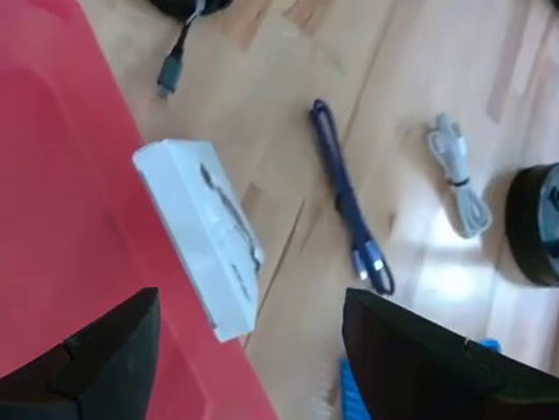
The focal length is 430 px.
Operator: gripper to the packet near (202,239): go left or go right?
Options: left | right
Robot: left
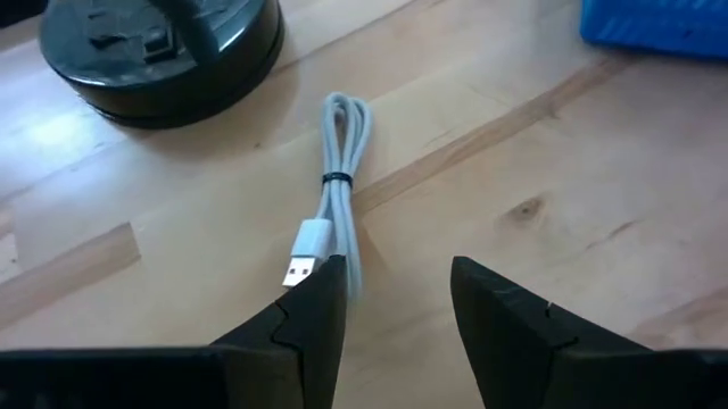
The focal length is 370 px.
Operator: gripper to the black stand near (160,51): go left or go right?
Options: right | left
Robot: left
